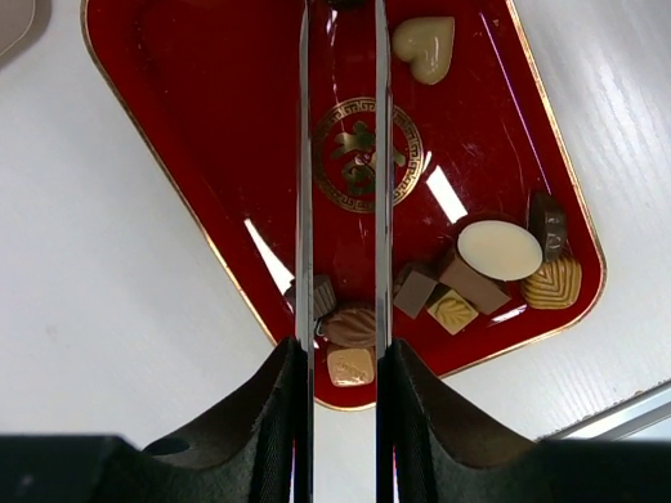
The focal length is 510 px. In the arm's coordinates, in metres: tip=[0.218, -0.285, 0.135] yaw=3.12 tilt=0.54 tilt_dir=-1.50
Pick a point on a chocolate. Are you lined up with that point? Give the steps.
Chocolate: at (548, 216)
Where the gripper would land: (359, 248)
Offset right in the image ~ 0.089 m
Offset up in the image ~ 0.021 m
Image right, in the arm's axes = (cos(yaw), sin(yaw)) = (cos(3.12), sin(3.12)) = (-1.000, 0.022)
Image up, in the arm's axes = (-sin(yaw), cos(yaw)) = (-0.022, -1.000)
Move = offset right * image right + offset up * image up = 0.089 * (-1.000, 0.022) + 0.021 * (-0.022, -1.000) = (-0.089, -0.019) m
Target = tip + move = (0.218, -0.285) + (-0.089, -0.019) = (0.129, -0.304) m
Distance to move = sqrt((-0.089)**2 + (-0.019)**2) = 0.091 m
Lined up (within 0.02 m)? 0.091 >= 0.02, so no
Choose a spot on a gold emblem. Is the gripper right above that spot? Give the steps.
Gold emblem: at (344, 158)
Where the gripper would land: (359, 248)
Offset right in the image ~ -0.007 m
Offset up in the image ~ 0.045 m
Image right, in the arm's axes = (cos(yaw), sin(yaw)) = (cos(3.12), sin(3.12)) = (-1.000, 0.022)
Image up, in the arm's axes = (-sin(yaw), cos(yaw)) = (-0.022, -1.000)
Move = offset right * image right + offset up * image up = -0.007 * (-1.000, 0.022) + 0.045 * (-0.022, -1.000) = (0.006, -0.045) m
Target = tip + move = (0.218, -0.285) + (0.006, -0.045) = (0.224, -0.330) m
Distance to move = sqrt(0.006**2 + (-0.045)**2) = 0.045 m
Lined up (within 0.02 m)? 0.045 >= 0.02, so no
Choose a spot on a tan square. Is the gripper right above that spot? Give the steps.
Tan square: at (450, 308)
Where the gripper would land: (359, 248)
Offset right in the image ~ 0.047 m
Offset up in the image ~ -0.027 m
Image right, in the arm's axes = (cos(yaw), sin(yaw)) = (cos(3.12), sin(3.12)) = (-1.000, 0.022)
Image up, in the arm's axes = (-sin(yaw), cos(yaw)) = (-0.022, -1.000)
Move = offset right * image right + offset up * image up = 0.047 * (-1.000, 0.022) + (-0.027) * (-0.022, -1.000) = (-0.046, 0.028) m
Target = tip + move = (0.218, -0.285) + (-0.046, 0.028) = (0.172, -0.257) m
Distance to move = sqrt((-0.046)**2 + 0.028**2) = 0.054 m
Lined up (within 0.02 m)? 0.054 >= 0.02, so no
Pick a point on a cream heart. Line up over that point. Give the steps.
Cream heart: at (424, 40)
Where the gripper would land: (359, 248)
Offset right in the image ~ 0.028 m
Offset up in the image ~ 0.096 m
Image right, in the arm's axes = (cos(yaw), sin(yaw)) = (cos(3.12), sin(3.12)) = (-1.000, 0.022)
Image up, in the arm's axes = (-sin(yaw), cos(yaw)) = (-0.022, -1.000)
Move = offset right * image right + offset up * image up = 0.028 * (-1.000, 0.022) + 0.096 * (-0.022, -1.000) = (-0.030, -0.095) m
Target = tip + move = (0.218, -0.285) + (-0.030, -0.095) = (0.188, -0.380) m
Distance to move = sqrt((-0.030)**2 + (-0.095)**2) = 0.100 m
Lined up already (within 0.02 m)? 0.100 >= 0.02, so no
